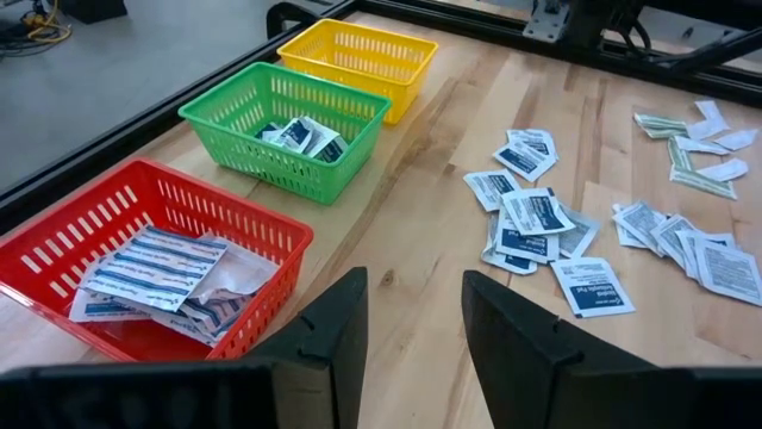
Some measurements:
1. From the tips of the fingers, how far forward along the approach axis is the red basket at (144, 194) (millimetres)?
173 millimetres.
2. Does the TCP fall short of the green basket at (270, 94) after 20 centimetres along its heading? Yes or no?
Yes.
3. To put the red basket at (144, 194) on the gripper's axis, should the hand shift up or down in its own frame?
Down.
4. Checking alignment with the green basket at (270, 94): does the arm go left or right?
Left.
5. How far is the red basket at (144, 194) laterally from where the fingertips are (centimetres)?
18.7 centimetres left.
